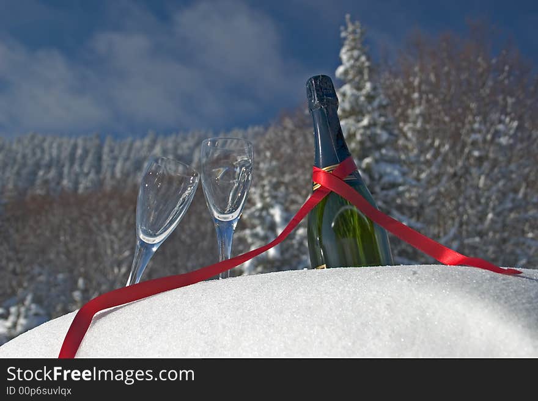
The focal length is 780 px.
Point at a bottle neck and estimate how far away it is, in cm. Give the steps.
Pixel: (328, 137)
Opposite edges: (324, 106), (331, 165)
Apparent span = √((331 − 324)² + (165 − 106)²) = 59 px
Physical span ≈ 6.8 cm
Depth = focal length × physical span ÷ apparent span = 780 × 6.8 ÷ 59 = 89.9 cm
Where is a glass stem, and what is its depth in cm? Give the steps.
Pixel: (225, 241)
Opposite edges: (224, 278), (225, 221)
Apparent span = √((225 − 224)² + (278 − 221)²) = 57 px
Physical span ≈ 6.1 cm
Depth = focal length × physical span ÷ apparent span = 780 × 6.1 ÷ 57 = 83.5 cm
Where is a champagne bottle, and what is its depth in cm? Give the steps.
Pixel: (334, 210)
Opposite edges: (317, 75), (352, 265)
Apparent span = √((352 − 317)² + (265 − 75)²) = 193 px
Physical span ≈ 22.6 cm
Depth = focal length × physical span ÷ apparent span = 780 × 22.6 ÷ 193 = 91.3 cm
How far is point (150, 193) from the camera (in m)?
0.82
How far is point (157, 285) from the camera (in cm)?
66.1
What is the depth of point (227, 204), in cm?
84.7
